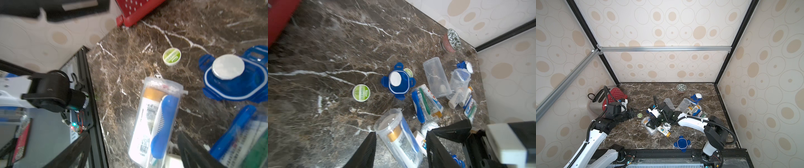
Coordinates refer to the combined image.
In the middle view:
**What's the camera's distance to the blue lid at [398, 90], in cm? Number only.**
32.1

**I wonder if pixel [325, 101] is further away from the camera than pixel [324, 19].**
No

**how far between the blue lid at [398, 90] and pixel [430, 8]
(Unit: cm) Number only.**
48.0

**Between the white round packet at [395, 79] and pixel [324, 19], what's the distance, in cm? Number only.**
25.3

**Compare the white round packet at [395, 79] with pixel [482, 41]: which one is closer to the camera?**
white round packet at [395, 79]

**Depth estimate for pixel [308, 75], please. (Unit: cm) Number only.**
22.0

